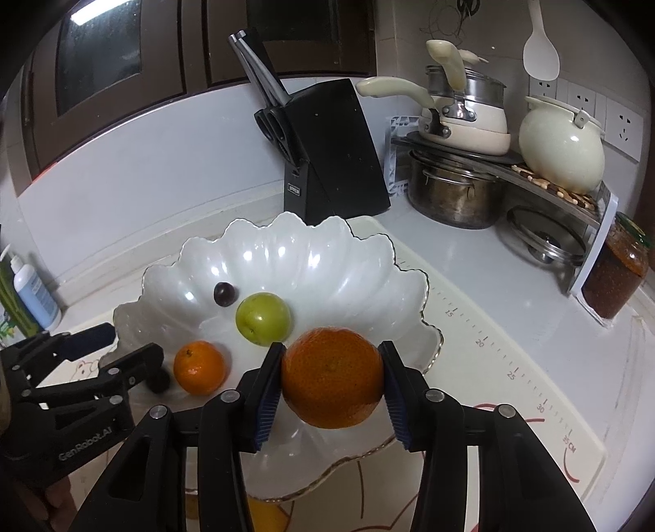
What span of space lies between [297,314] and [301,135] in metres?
0.218

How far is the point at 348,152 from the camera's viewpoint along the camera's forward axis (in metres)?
0.326

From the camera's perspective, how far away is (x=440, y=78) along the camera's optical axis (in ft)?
0.944

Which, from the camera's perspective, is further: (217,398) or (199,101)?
(199,101)

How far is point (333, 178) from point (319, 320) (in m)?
0.206

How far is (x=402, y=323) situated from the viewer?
0.197 meters

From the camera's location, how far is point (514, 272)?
0.301m

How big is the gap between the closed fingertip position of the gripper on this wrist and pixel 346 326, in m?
0.111

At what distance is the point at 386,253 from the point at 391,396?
165 millimetres

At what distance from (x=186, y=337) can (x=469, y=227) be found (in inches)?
17.76

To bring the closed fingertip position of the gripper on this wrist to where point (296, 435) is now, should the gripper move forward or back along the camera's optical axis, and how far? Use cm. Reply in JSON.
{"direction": "forward", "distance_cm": 2.9}

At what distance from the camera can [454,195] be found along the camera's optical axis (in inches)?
14.10

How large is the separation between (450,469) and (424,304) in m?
0.147

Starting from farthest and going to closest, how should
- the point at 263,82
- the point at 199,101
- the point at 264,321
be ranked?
the point at 199,101 > the point at 263,82 > the point at 264,321

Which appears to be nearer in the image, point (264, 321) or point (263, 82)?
point (264, 321)

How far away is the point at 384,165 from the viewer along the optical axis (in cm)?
44.1

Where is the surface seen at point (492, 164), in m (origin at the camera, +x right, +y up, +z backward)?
(0.241, 0.175, -0.292)

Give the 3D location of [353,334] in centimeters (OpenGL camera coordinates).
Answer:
(0.9, -2.2, -10.5)

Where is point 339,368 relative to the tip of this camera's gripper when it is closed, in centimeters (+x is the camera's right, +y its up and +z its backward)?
(0.2, 0.4, 3.9)

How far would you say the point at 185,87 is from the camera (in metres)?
0.285

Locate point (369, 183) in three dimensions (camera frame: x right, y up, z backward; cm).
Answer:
(6.1, 15.5, -37.6)

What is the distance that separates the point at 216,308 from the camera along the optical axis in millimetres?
264

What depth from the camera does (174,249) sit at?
1.233ft

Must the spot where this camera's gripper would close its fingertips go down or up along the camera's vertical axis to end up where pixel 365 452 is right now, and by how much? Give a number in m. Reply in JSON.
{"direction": "down", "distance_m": 0.048}

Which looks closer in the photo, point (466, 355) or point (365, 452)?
point (365, 452)

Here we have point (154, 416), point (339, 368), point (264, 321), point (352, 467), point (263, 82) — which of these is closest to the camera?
point (154, 416)

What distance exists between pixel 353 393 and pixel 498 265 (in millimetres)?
337
